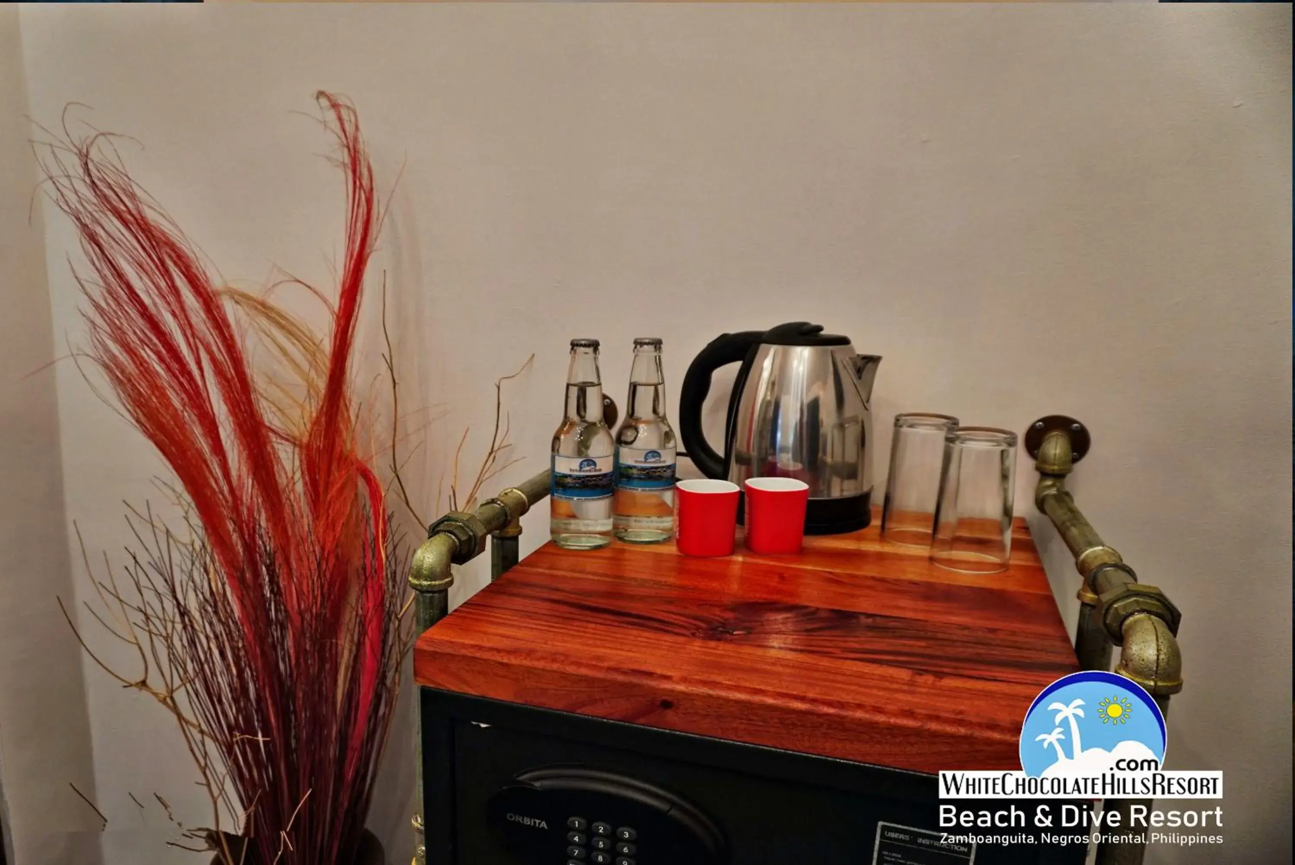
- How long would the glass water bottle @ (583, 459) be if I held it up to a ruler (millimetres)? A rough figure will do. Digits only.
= 217
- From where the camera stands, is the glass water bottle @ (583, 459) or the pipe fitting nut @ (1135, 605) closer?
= pipe fitting nut
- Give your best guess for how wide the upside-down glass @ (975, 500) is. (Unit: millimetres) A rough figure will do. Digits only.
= 74
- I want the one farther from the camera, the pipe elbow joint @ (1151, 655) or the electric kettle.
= electric kettle
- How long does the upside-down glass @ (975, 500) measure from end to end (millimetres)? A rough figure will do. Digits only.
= 150
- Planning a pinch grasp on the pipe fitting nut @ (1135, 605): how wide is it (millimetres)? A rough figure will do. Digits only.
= 66
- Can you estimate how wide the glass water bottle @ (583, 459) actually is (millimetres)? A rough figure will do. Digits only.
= 63
